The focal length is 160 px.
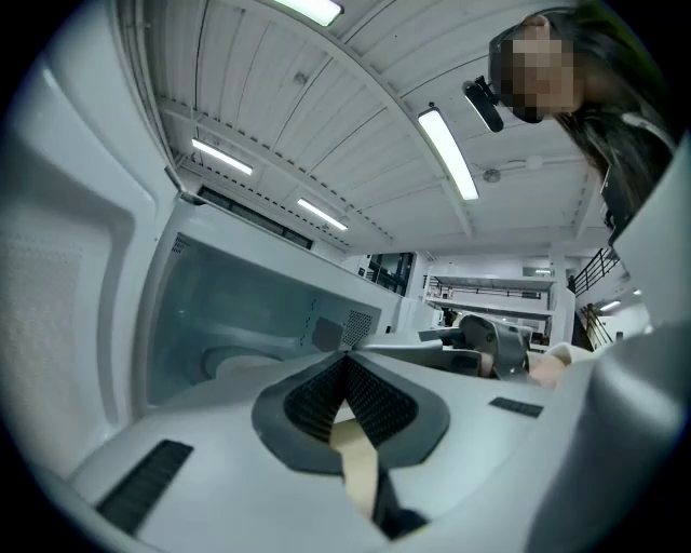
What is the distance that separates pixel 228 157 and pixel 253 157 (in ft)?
1.413

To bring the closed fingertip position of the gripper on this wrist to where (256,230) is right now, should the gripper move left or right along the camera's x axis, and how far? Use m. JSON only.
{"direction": "left", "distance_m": 0.098}

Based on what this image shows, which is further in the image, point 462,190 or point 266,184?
point 266,184

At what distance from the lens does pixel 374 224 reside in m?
3.707

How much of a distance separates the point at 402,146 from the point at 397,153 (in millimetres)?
133

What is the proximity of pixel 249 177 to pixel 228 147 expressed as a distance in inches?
35.18

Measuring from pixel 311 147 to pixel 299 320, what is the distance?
2.554m

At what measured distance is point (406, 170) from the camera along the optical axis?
1987 millimetres

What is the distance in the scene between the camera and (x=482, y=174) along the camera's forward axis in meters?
1.539

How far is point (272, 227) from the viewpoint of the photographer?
4.017 meters

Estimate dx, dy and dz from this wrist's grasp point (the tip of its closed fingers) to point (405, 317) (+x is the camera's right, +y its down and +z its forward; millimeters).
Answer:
(101, 25, 174)

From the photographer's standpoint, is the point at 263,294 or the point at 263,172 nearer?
the point at 263,294

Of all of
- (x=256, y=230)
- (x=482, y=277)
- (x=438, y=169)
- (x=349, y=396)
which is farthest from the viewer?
(x=482, y=277)

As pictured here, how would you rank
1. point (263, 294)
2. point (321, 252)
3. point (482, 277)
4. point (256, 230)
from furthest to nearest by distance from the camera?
point (321, 252)
point (482, 277)
point (263, 294)
point (256, 230)

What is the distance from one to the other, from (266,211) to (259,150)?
6.132 ft

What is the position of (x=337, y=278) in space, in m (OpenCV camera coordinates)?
(-0.011, 0.005, 0.214)

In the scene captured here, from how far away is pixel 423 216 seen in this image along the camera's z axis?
2834 millimetres

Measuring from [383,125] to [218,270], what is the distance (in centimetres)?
215.6

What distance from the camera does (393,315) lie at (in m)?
0.296

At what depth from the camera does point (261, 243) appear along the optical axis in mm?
154

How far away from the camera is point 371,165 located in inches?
83.12

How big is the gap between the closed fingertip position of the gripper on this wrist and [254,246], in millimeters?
134

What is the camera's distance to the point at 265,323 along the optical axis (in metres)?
0.413

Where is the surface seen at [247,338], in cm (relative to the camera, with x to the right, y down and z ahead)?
(-25.6, 16.8, 37.2)

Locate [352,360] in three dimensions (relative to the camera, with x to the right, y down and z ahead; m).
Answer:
(0.004, 0.053, 0.093)

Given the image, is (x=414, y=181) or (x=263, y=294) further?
(x=414, y=181)

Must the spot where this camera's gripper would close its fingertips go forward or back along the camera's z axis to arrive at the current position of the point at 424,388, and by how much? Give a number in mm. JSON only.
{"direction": "back", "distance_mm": 52}
